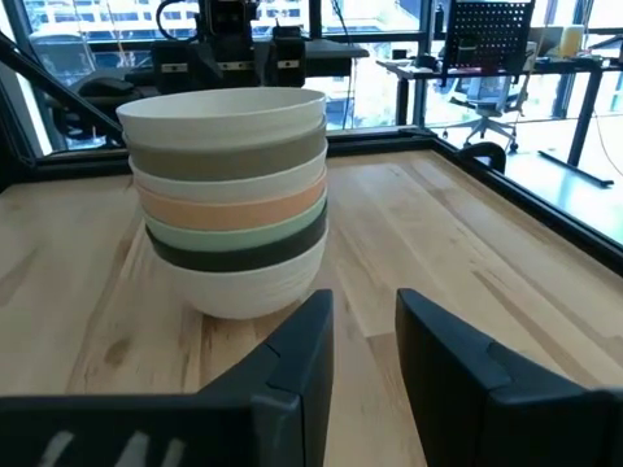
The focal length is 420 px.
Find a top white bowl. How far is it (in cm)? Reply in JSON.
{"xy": [222, 118], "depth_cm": 25.0}
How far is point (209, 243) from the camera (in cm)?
29.6
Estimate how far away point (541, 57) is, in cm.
262.1
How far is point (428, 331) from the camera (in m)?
0.08
